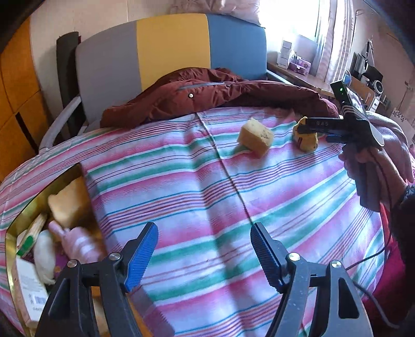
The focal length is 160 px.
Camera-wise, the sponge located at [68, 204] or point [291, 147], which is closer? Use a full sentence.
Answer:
Weighing the sponge located at [68, 204] against point [291, 147] for camera distance, the nearer is the sponge located at [68, 204].
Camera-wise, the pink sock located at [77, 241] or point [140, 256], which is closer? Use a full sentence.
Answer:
Weighing the pink sock located at [77, 241] against point [140, 256] for camera distance, the nearer is point [140, 256].
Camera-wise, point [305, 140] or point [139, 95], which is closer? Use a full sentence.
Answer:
Weighing point [305, 140] against point [139, 95] for camera distance, the nearer is point [305, 140].
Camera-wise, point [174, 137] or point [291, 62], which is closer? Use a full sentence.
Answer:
Weighing point [174, 137] against point [291, 62] for camera distance, the nearer is point [174, 137].
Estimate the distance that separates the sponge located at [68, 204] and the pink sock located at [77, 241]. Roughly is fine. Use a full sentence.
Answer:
The distance of the sponge located at [68, 204] from the pink sock located at [77, 241] is about 3 inches.
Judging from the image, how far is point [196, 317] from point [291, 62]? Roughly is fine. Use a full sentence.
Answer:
The distance of point [196, 317] from point [291, 62] is about 59 inches.
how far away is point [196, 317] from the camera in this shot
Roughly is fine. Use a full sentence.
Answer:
Point [196, 317] is at a depth of 5 inches.
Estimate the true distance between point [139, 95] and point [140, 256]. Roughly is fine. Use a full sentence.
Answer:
The direct distance between point [139, 95] and point [140, 256] works out to 21 inches.
